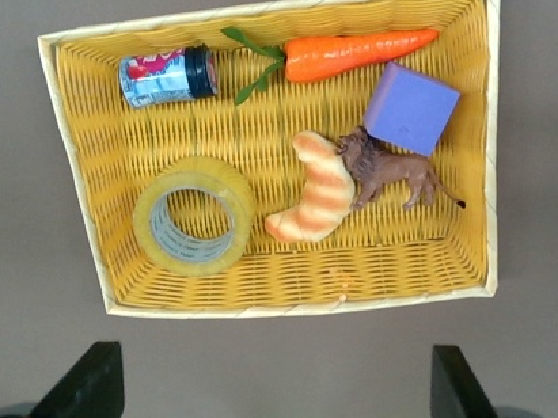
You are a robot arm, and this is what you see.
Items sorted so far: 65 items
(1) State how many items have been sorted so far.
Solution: So far, 65 items have been sorted.
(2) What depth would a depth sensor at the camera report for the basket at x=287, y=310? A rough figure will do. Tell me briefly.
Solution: 522mm or so.
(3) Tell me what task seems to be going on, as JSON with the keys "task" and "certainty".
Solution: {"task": "picking objects from or placing objects into a basket", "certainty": "medium"}
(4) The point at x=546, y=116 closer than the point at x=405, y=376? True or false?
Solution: true
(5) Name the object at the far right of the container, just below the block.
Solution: a brown toy lion
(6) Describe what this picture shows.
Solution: A yellow woven basket on a grey surface holds a toy carrot, a small can, a roll of tape, a croissant-like toy, a purple block and a toy lion, with two dark gripper fingers at the bottom edge.
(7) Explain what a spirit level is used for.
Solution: A spirit level is used to check whether a surface is perfectly horizontal or vertical.
